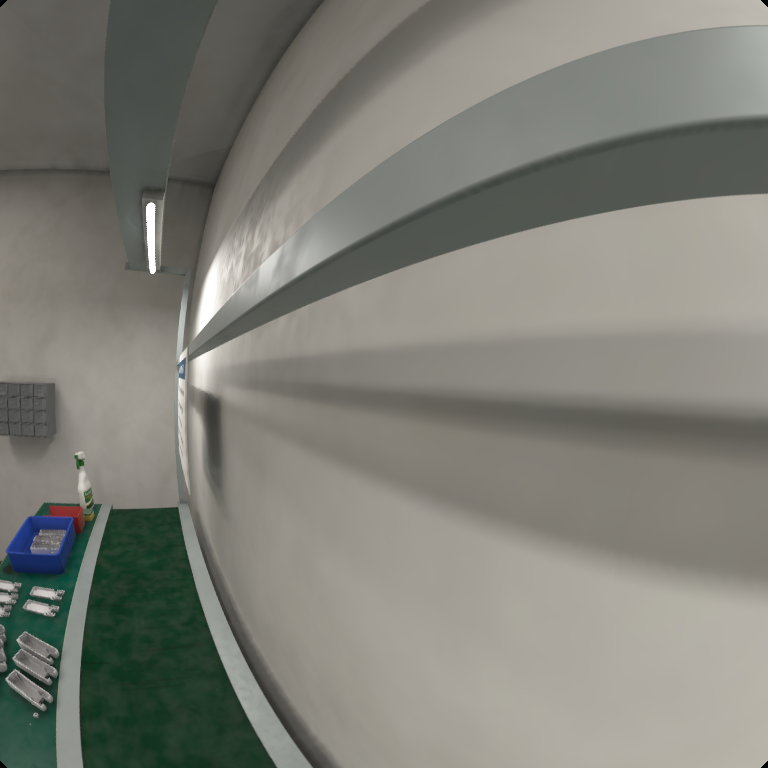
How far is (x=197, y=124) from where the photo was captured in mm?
1114

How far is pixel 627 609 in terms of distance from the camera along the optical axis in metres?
0.076

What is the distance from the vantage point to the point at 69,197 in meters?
1.106

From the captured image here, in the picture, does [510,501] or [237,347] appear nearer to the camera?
[510,501]

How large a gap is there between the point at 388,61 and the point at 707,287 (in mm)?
337

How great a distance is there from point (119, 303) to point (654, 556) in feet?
7.382

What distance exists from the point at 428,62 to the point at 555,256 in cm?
21.3

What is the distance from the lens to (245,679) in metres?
0.431

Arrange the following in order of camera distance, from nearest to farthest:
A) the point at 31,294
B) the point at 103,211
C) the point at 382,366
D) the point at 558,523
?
the point at 558,523, the point at 382,366, the point at 31,294, the point at 103,211

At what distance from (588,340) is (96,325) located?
2.215m

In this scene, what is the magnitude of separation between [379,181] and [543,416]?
0.101 metres

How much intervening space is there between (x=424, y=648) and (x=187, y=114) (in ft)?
6.666

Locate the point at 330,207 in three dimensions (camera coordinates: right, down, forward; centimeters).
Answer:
(-1.8, -5.9, 9.6)

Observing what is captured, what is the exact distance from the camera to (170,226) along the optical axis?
1.606 m

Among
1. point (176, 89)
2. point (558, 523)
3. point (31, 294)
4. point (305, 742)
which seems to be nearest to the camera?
point (558, 523)

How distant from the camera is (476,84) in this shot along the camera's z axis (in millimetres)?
134

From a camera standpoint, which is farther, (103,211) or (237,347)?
(103,211)

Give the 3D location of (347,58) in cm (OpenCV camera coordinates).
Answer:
(-5.0, -44.8, 28.3)

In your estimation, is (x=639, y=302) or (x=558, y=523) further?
(x=558, y=523)

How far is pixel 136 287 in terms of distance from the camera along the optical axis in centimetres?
151.7

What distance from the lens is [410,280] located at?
0.591 feet

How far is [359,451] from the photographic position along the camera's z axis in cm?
21.5

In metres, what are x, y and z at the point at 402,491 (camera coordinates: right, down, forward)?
(0.011, 0.062, 0.180)
